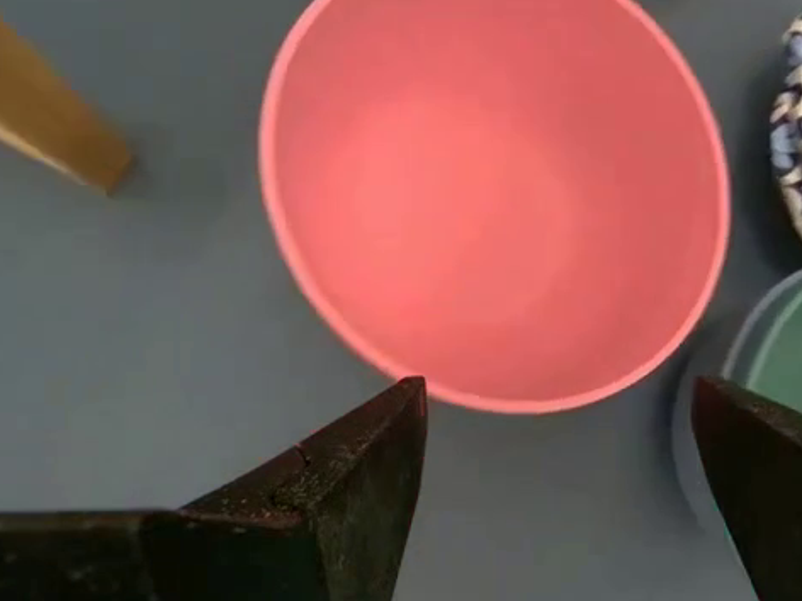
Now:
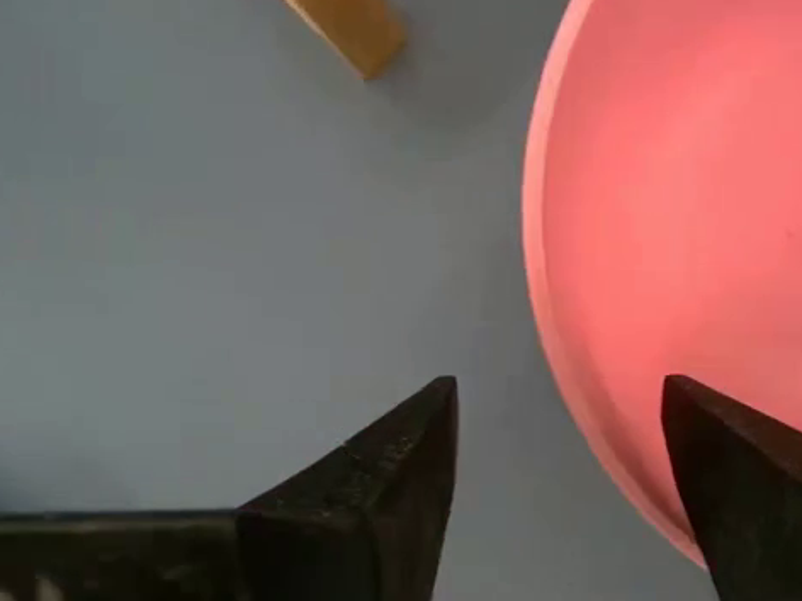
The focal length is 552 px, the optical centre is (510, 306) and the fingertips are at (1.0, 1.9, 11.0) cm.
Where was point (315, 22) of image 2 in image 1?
[58, 159]
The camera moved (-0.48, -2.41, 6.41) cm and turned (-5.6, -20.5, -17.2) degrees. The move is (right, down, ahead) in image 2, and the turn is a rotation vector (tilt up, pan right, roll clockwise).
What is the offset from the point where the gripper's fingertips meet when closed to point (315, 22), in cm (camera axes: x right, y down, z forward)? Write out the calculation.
Match in image 1: (58, 159)
Lens distortion: too large to triangulate
Depth by eye ≈ 14.2 cm
Right of the camera = (x − centre x) × depth ÷ focal length = (315 − 510) × 14.2 ÷ 552 = -5.0 cm
Down from the camera = (y − centre y) × depth ÷ focal length = (22 − 306) × 14.2 ÷ 552 = -7.3 cm
Offset = (right, down, depth) − fingertips = (-5.0, -7.3, 14.2) − (1.0, 1.9, 11.0) = (-6.0, -9.2, 3.2) cm
Between the fingers? no
